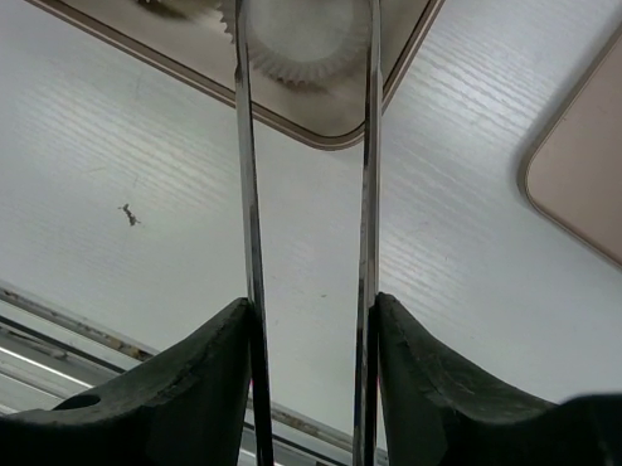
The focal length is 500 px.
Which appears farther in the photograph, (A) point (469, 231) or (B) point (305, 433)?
(B) point (305, 433)

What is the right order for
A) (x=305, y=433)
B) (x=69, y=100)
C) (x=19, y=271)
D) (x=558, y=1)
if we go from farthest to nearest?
(x=305, y=433) > (x=19, y=271) > (x=69, y=100) > (x=558, y=1)

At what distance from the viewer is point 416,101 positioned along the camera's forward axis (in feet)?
0.821

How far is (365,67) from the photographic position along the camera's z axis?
0.799ft

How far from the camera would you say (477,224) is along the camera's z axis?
0.268m

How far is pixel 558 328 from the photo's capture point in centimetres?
28.4

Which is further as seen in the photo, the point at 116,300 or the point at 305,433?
the point at 305,433

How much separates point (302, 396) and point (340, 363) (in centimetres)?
3.3

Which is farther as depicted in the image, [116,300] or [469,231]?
[116,300]

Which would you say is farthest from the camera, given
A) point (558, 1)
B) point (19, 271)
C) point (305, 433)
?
point (305, 433)

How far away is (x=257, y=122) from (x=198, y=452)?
19.9cm

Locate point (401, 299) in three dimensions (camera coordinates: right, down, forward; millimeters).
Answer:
(52, 38, 283)

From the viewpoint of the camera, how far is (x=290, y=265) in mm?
280

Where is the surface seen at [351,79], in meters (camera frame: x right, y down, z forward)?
(0.020, -0.075, 0.247)

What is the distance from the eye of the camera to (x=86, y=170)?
0.268m

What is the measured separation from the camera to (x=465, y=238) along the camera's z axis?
0.271m

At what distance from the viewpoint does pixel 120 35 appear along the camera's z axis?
0.794ft

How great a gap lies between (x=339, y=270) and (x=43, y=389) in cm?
19.7

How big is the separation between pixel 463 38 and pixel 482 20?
12 mm

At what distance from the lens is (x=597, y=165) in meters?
0.252

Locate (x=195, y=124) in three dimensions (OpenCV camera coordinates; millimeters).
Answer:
(-59, -56, 258)

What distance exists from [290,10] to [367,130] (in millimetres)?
67

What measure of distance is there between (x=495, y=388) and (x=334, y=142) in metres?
0.186
